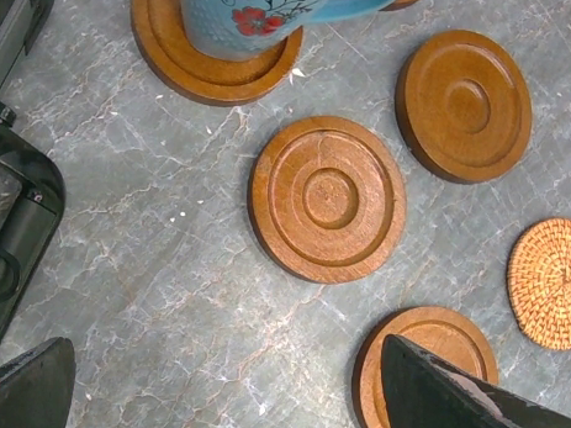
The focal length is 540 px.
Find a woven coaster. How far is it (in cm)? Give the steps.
Position in the image: (559, 273)
Opposite edges: (560, 218), (560, 349)
Size in the image = 349 - 218 = 131 px
Physical size ≈ 9.9 cm
Distance = focal length × physical size / size in the image = 540 × 9.9 / 131 = 40.8 cm
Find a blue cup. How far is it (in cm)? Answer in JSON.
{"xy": [239, 15], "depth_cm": 25.4}
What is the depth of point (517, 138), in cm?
38.8
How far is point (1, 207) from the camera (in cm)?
30.0
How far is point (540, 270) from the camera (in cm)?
39.6
